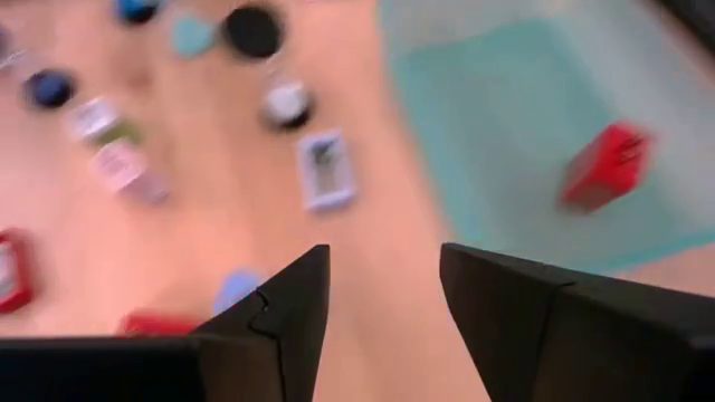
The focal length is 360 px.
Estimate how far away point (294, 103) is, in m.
0.318
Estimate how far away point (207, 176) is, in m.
0.320
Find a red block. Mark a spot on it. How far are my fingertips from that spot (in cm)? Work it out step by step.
Where the fingertips would meet: pixel (392, 262), depth ≈ 10.9 cm
Red block: pixel (607, 169), depth ≈ 24.1 cm
Ahead = object depth - fingertip depth = 24.1 - 10.9 = 13.2 cm
Right of the fingertips ≈ 15.7 cm
Down from the fingertips ≈ -4.0 cm
Total distance = √(ahead² + right² + down²) = √(13.2² + 15.7² + (-4.0)²) = 20.9 cm
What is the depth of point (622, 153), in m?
0.241
